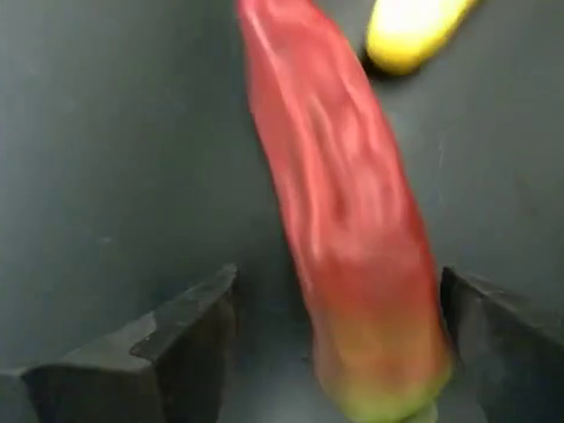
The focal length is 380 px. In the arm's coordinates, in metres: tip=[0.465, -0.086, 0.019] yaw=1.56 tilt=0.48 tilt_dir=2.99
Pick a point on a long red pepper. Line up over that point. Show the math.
Long red pepper: pixel (341, 223)
Going straight down, the gripper lands at: (345, 281)
Gap right in the picture ≈ -0.003 m
Gap up in the picture ≈ 0.014 m
Picture right, in the arm's axes = (cos(yaw), sin(yaw)) = (cos(1.56), sin(1.56)) = (0.011, 1.000)
Picture up, in the arm's axes = (-sin(yaw), cos(yaw)) = (-1.000, 0.011)
Move = gap right · picture right + gap up · picture up = -0.003 · (0.011, 1.000) + 0.014 · (-1.000, 0.011) = (-0.014, -0.003) m
Target = tip + move = (0.465, -0.086) + (-0.014, -0.003) = (0.451, -0.089) m
Distance to move = √((-0.014)² + (-0.003)²) = 0.014 m
Lined up before moving (within 0.02 m)? 0.014 < 0.02, so yes
